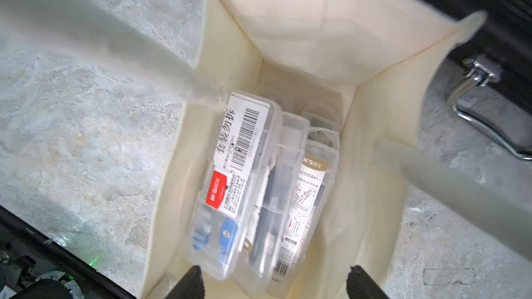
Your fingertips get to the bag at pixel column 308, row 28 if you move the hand 2.0 cm right, 9.1 cm up and 7.3 cm forward.
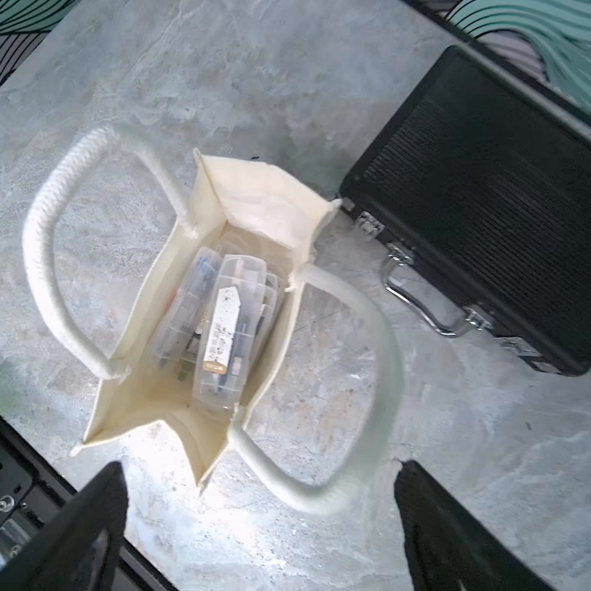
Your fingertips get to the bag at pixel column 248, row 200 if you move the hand 0.7 cm left, 2.2 cm up and 24.8 cm forward.
